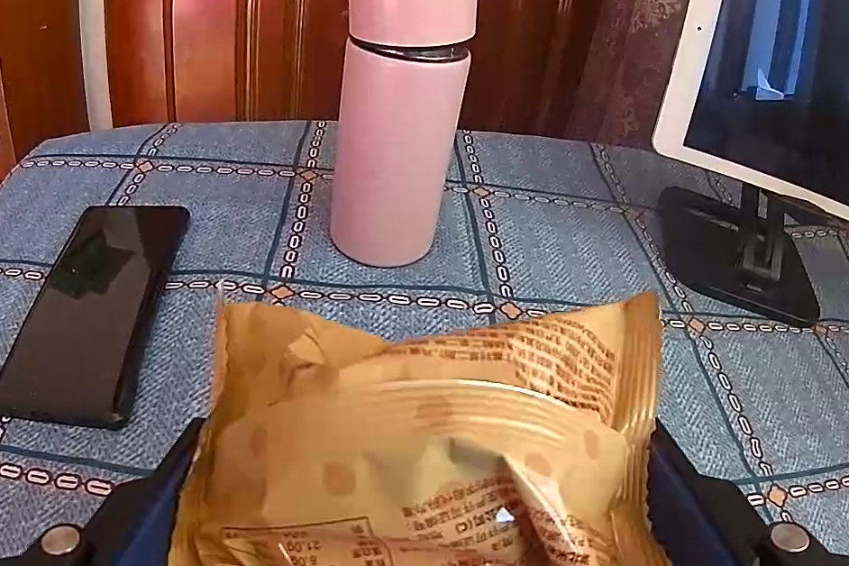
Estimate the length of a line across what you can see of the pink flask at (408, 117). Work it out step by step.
True span ~ 6.1 cm
Edges: (339, 112), (458, 121)
Span in the image = sqrt((458 - 339)**2 + (121 - 112)**2) = 119 px
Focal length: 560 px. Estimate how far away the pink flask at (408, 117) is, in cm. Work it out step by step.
Distance = focal length * true span / span in the image = 560 * 6.1 / 119 = 28.7 cm
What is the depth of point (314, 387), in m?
0.088
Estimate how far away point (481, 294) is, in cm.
31.0
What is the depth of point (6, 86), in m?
0.570
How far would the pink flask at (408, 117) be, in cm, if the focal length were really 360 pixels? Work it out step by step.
Distance = focal length * true span / span in the image = 360 * 6.1 / 119 = 18.5 cm
